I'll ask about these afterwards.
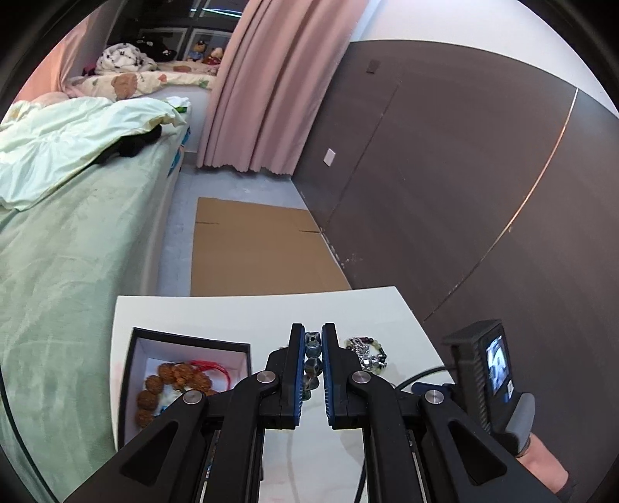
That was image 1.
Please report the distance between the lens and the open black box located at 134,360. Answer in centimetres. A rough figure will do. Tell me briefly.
Approximately 14 centimetres.
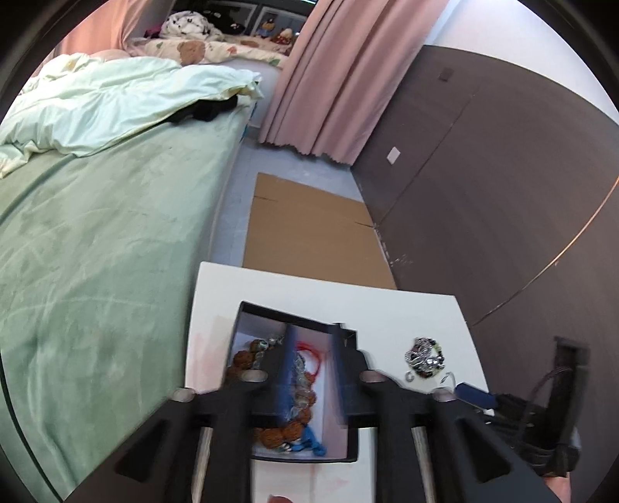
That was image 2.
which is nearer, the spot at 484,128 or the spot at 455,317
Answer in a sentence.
The closer one is the spot at 455,317.
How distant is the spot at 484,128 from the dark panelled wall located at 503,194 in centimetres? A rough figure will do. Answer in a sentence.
It comes to 31 centimetres.
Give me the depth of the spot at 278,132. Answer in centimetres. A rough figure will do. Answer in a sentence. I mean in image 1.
The spot at 278,132 sits about 137 centimetres away.
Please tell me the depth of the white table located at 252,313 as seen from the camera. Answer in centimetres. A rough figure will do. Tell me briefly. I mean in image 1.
28 centimetres, roughly.
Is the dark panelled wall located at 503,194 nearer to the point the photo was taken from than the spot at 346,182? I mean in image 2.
Yes.
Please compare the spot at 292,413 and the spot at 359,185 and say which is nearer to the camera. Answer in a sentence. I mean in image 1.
The spot at 292,413 sits closer.
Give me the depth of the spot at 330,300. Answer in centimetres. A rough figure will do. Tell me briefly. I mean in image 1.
35 centimetres, roughly.
